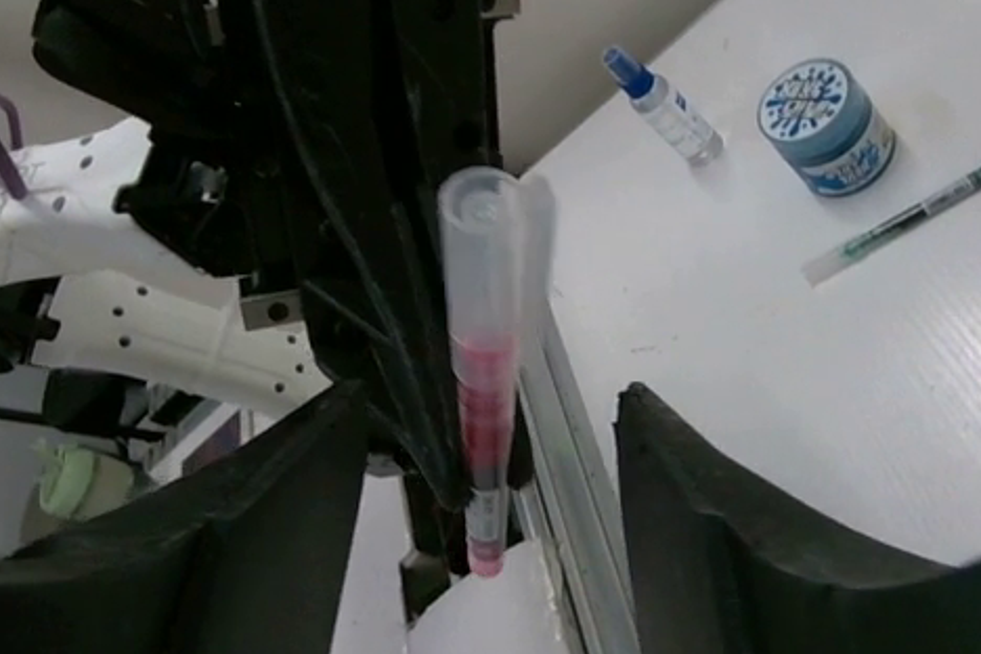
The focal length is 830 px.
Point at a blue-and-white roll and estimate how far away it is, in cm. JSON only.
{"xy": [822, 120], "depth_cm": 50.4}
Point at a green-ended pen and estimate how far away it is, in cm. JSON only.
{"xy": [854, 250], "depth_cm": 53.1}
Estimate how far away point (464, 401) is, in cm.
14.2
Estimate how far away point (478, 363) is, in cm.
12.9
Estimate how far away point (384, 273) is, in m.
0.183
